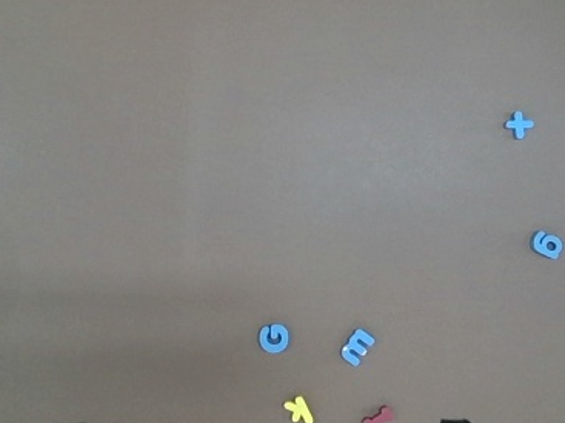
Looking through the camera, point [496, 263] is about 652 mm away.
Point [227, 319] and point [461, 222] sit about 279 mm from each other.
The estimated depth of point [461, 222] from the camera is 653 mm.
